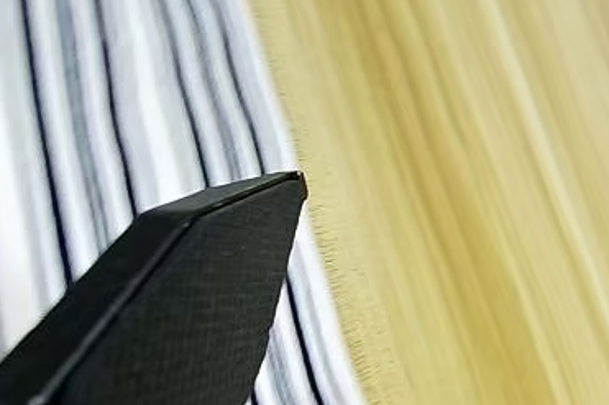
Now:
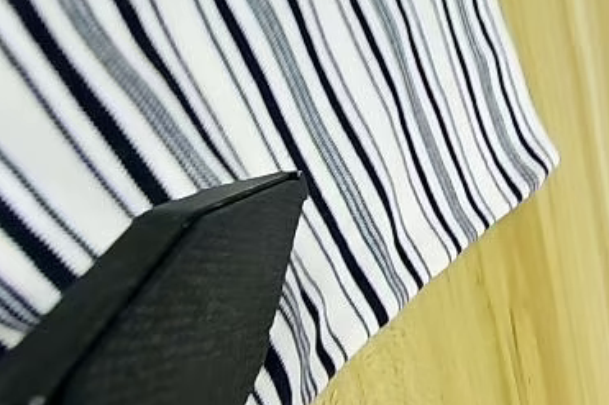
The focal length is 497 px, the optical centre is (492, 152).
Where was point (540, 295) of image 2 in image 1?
out of view
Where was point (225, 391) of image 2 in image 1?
on the gripper
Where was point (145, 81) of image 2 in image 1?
hidden
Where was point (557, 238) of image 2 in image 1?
out of view
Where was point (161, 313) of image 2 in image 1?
on the gripper
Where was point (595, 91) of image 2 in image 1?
[600, 273]
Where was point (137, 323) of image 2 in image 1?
on the gripper
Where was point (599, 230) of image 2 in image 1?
out of view
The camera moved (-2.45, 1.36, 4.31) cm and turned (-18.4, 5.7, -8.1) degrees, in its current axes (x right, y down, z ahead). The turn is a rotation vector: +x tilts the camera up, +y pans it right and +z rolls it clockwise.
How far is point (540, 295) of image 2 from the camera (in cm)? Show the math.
Same point in image 1: out of view, so can't triangulate
Depth ≈ 21.2 cm
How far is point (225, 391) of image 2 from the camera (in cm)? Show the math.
Same point in image 1: it moves with the camera, so can't triangulate
Depth ≈ 7.2 cm
